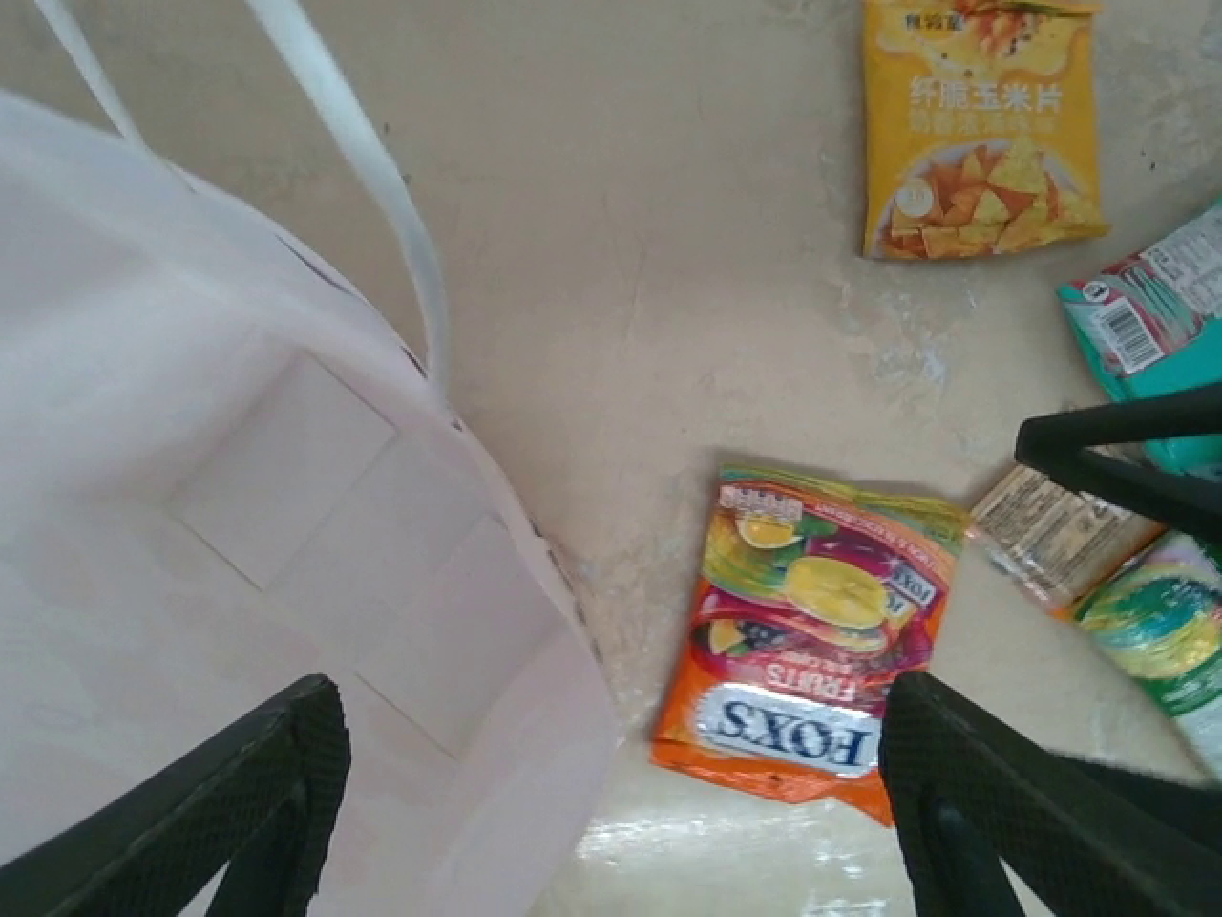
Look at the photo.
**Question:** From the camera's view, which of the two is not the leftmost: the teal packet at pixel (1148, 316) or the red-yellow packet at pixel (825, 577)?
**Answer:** the teal packet

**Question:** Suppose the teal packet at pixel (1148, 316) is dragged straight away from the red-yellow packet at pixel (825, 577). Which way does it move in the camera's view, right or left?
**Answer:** right

